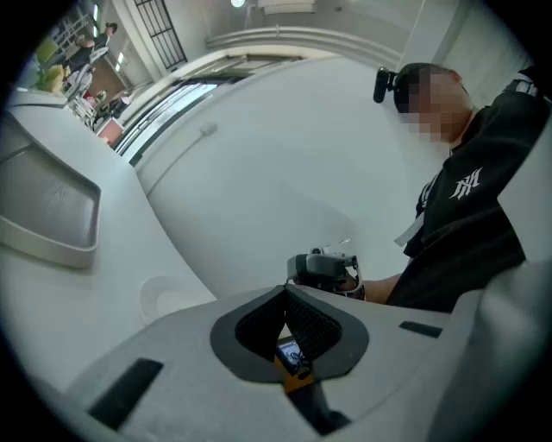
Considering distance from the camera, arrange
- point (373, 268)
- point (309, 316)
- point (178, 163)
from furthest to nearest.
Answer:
point (178, 163)
point (373, 268)
point (309, 316)

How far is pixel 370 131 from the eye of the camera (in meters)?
0.589

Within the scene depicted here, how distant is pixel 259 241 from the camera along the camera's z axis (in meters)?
0.494

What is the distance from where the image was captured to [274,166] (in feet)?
1.869

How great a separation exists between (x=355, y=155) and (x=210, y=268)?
838mm

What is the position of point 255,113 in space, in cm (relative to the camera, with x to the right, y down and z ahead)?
(-14.2, -68.3, 68.6)

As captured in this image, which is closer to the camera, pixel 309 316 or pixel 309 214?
pixel 309 316

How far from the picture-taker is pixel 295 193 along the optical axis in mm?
529

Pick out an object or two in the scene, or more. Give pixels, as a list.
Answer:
- plate [164, 298]
- tray [43, 216]

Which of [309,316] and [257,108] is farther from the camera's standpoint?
[257,108]

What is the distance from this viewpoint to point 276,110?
68.1cm

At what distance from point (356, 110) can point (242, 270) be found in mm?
1161

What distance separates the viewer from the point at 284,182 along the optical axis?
54.5cm

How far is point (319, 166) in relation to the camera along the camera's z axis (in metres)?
0.552

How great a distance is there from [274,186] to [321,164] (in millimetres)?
239

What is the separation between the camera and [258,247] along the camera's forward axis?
1.599 ft

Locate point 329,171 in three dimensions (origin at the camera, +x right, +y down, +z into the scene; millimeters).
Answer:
(228, -221, 541)

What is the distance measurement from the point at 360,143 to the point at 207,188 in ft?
2.664
